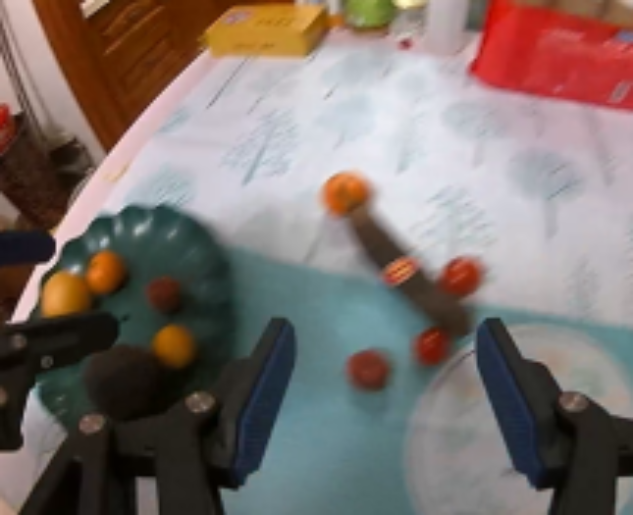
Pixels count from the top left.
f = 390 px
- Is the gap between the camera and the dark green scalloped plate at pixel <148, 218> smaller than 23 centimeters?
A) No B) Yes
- A
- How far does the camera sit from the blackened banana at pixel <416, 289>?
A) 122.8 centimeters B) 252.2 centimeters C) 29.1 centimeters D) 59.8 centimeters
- C
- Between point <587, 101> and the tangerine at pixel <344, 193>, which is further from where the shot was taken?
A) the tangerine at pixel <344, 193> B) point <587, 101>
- B
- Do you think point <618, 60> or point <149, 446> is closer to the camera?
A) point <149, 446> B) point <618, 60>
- A
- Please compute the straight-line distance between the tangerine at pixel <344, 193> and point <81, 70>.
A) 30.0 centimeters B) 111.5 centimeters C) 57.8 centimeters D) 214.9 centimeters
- B
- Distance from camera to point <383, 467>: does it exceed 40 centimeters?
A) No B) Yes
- A
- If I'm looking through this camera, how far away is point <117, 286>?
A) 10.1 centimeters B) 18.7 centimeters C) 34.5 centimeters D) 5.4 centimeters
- C
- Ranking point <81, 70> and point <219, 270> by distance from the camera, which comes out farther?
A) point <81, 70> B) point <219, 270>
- A
